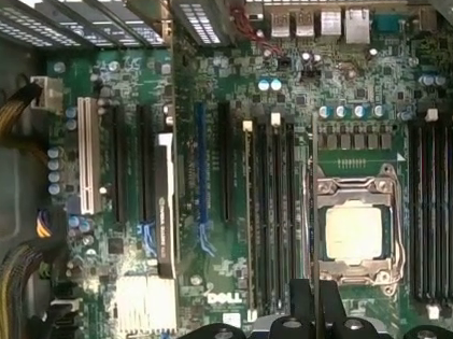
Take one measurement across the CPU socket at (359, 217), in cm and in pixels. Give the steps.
Real span ≈ 8.2 cm
Opposite edges: (359, 177), (361, 285)
Apparent span = √((361 - 359)² + (285 - 177)²) = 108 px
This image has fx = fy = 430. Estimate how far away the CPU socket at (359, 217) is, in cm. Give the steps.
Distance = focal length · real span / apparent span = 430 · 8.2 / 108 = 32.6 cm
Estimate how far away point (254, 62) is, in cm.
32.3
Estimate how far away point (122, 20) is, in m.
0.258
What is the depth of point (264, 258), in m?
0.323
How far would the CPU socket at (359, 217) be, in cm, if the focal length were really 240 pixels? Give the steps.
Distance = focal length · real span / apparent span = 240 · 8.2 / 108 = 18.2 cm
